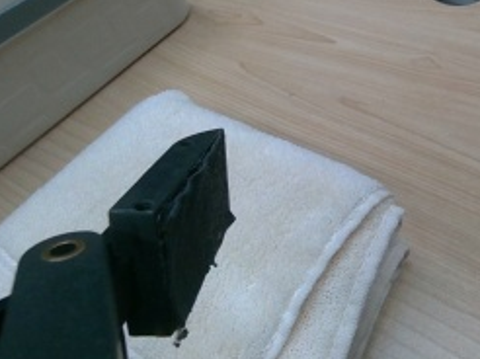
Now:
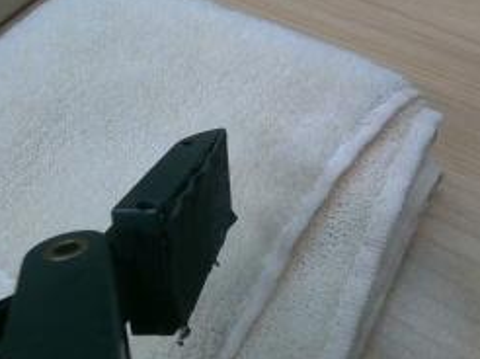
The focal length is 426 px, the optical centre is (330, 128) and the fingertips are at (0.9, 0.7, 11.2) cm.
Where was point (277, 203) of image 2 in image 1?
[291, 275]
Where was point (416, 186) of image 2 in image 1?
[387, 260]
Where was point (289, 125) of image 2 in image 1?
[298, 219]
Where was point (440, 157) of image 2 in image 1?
[408, 235]
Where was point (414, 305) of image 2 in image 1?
[389, 350]
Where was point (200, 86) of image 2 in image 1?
[234, 189]
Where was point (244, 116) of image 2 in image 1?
[266, 211]
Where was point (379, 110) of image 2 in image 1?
[359, 208]
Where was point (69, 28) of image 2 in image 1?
[139, 145]
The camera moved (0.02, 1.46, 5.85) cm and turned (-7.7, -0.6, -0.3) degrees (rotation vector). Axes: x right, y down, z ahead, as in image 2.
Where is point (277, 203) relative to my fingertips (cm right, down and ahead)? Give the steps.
In image 1: (291, 275)
Lens distortion: small
Without the rotation = (291, 275) rotated by (7.7, 0.6, 0.3) degrees = (296, 213)
Parallax in x = 296 - 277 = 19 px
Pixels from centre = 296 - 330 = -34 px
Depth = (focal length * move right - pixels from centre * move ahead) / parallax = (426 * 0.02 - (-34) * 5.85) / 19 = (8.52 - (-198.9)) / 19 = 207.42 / 19 = 10.9 cm
Right of the camera = (x - centre x) * depth / focal length = (277 - 330) * 10.9 / 426 = -1.4 cm
Down from the camera = (y - centre y) * depth / focal length = (203 - 128) * 10.9 / 426 = 1.9 cm
Offset = (right, down, depth) - fingertips = (-1.4, 1.9, 10.9) - (0.9, 0.7, 11.2) = (-2.3, 1.2, -0.3) cm
Would the fingertips close on that exact spot? maybe
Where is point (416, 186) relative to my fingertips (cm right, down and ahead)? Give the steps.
In image 1: (387, 260)
Lens distortion: small
Without the rotation = (387, 260) rotated by (7.7, 0.6, 0.3) degrees = (389, 200)
Parallax in x = 389 - 416 = -27 px
Pixels from centre = 389 - 330 = 59 px
Depth = (focal length * move right - pixels from centre * move ahead) / parallax = (426 * 0.02 - 59 * 5.85) / (-27) = (8.52 - 345.15) / (-27) = -336.63 / (-27) = 12.5 cm
Right of the camera = (x - centre x) * depth / focal length = (416 - 330) * 12.5 / 426 = 2.5 cm
Down from the camera = (y - centre y) * depth / focal length = (186 - 128) * 12.5 / 426 = 1.7 cm
Offset = (right, down, depth) - fingertips = (2.5, 1.7, 12.5) - (0.9, 0.7, 11.2) = (1.6, 1.0, 1.3) cm
Would the fingertips close on that exact spot? maybe
